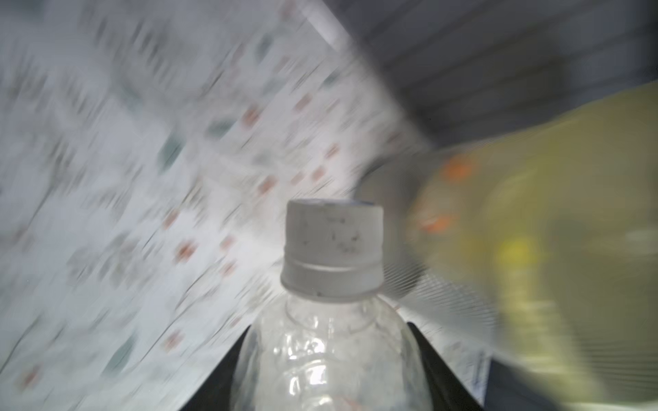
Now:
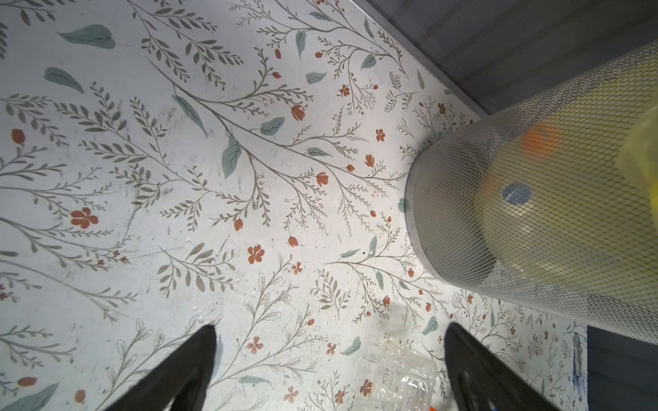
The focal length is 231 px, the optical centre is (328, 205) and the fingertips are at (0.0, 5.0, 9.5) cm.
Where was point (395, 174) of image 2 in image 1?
[343, 189]
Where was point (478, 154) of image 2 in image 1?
[414, 183]
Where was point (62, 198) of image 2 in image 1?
out of view
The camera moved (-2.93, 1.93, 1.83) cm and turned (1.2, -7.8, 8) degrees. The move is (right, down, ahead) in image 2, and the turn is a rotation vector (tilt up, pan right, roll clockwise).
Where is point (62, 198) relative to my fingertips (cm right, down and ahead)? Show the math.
Same point in image 1: out of view, so can't triangulate
Estimated depth ≈ 16.6 cm
Right of the camera = (x - centre x) × depth / focal length = (62 - 328) × 16.6 / 231 = -19.1 cm
Down from the camera = (y - centre y) × depth / focal length = (198 - 205) × 16.6 / 231 = -0.5 cm
From the fingertips = (right, down, depth) - fingertips = (-19.1, -0.5, 16.6) - (0.0, 5.0, 9.5) = (-19.1, -5.5, 7.1) cm
Between the fingers? no
